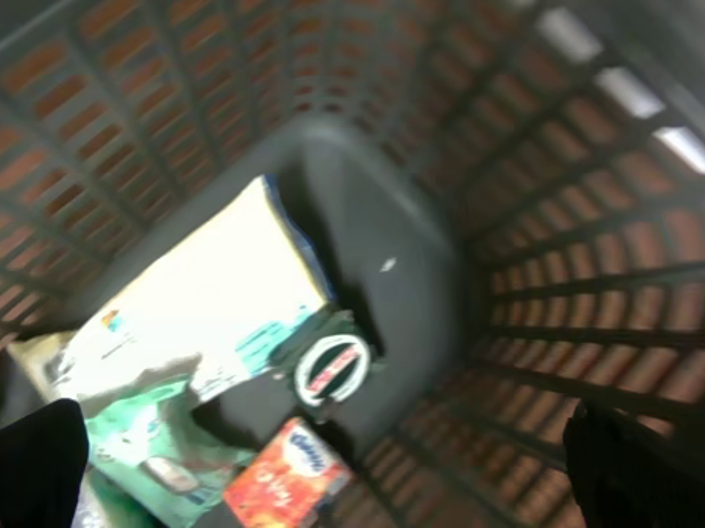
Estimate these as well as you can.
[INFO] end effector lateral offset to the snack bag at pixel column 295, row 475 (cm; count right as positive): -1.7
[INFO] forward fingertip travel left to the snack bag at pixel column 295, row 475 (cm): 16.4
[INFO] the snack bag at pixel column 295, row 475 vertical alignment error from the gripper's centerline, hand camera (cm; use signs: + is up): -21.0
